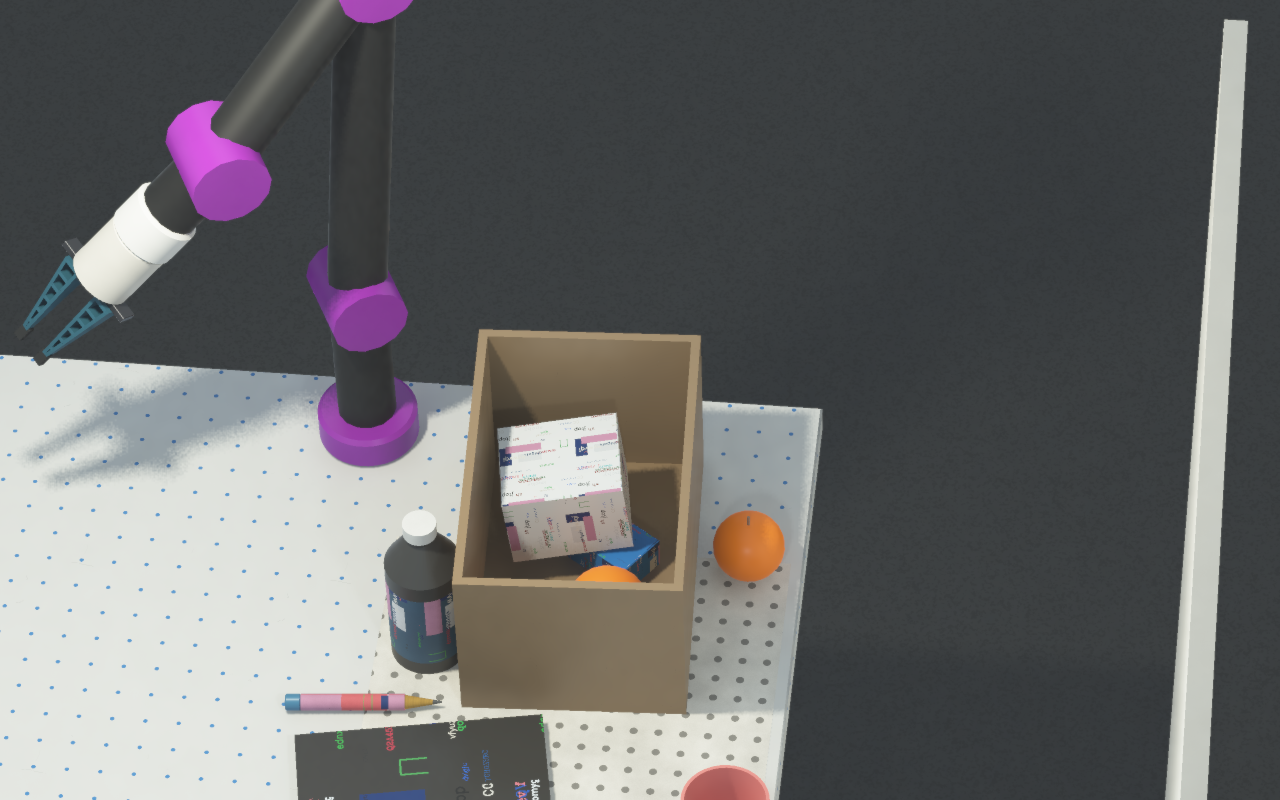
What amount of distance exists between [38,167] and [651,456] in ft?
4.81

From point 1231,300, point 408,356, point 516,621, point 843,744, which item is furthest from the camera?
point 408,356

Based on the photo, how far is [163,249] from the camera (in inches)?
186.36

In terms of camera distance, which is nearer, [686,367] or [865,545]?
[686,367]

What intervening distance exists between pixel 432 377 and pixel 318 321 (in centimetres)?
15.6

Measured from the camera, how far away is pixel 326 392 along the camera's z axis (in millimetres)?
5077

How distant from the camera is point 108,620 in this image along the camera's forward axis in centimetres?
494.4

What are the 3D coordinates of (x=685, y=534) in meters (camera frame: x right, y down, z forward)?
(0.040, 0.117, 4.772)

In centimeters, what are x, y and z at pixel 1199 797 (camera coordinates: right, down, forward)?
(42.1, 29.9, 412.6)

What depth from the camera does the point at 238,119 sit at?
183.95 inches

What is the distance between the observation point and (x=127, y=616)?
4947mm

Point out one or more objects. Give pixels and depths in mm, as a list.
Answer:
- box [564, 487]: 4888 mm
- bottle [421, 596]: 4813 mm

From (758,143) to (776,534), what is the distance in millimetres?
1423

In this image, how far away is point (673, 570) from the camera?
4.96 meters

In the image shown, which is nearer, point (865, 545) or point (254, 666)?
point (254, 666)

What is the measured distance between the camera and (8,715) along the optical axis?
4.87m

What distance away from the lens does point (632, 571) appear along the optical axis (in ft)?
16.19

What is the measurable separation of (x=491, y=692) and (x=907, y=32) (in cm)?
175.8
